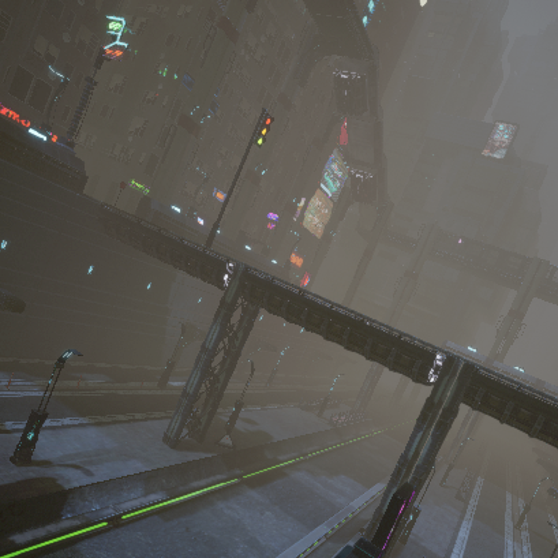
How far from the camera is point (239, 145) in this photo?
59803 millimetres

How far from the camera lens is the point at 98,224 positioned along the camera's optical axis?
33.5 metres

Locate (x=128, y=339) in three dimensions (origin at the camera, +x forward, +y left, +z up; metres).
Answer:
(38.79, 12.68, -5.45)

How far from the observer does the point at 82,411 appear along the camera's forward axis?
2714 centimetres

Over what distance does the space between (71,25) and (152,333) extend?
80.7 ft

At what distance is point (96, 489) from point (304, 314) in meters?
13.0

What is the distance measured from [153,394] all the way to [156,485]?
12.1 meters

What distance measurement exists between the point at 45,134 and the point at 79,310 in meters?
11.9

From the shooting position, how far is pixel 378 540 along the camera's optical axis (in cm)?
1575

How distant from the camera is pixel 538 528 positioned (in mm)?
38069

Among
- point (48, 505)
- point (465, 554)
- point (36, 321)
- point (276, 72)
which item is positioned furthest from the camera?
point (276, 72)

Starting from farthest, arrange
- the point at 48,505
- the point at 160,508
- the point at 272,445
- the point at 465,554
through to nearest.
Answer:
the point at 272,445 > the point at 465,554 > the point at 160,508 > the point at 48,505

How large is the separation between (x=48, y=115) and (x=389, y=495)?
109ft

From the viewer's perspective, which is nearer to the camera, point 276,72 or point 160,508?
point 160,508

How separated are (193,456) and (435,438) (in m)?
15.0

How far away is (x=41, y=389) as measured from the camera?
28.1m

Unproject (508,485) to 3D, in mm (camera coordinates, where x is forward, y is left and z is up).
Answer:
(51225, -30060, -27077)

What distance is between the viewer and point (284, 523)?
24457 mm

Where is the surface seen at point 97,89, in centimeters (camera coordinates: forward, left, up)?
(5272, 1900, 1968)

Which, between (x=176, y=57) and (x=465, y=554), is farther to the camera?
(x=176, y=57)

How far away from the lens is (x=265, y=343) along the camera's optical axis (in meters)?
52.9

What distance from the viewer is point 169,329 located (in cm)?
4232

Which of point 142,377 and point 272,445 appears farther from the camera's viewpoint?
point 142,377
